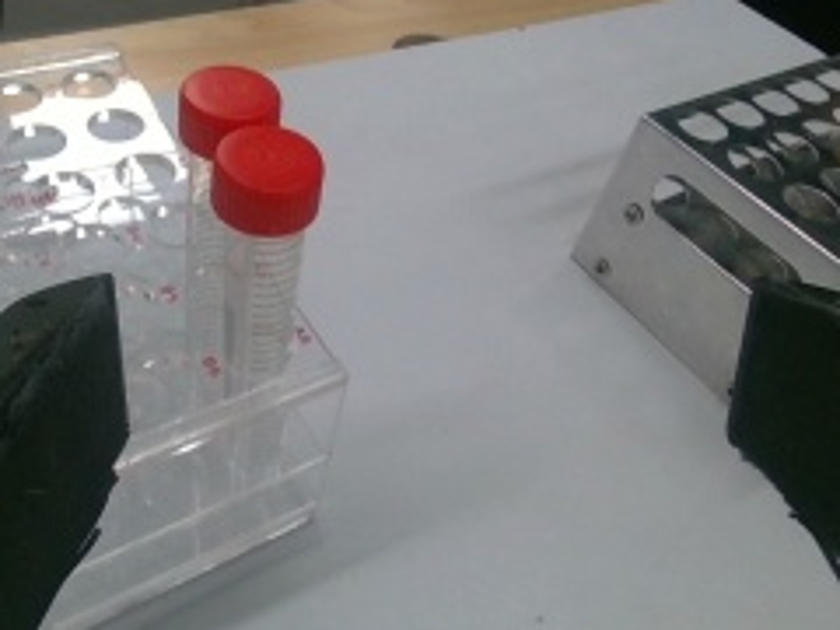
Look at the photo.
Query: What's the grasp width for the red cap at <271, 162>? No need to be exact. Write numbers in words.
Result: two centimetres
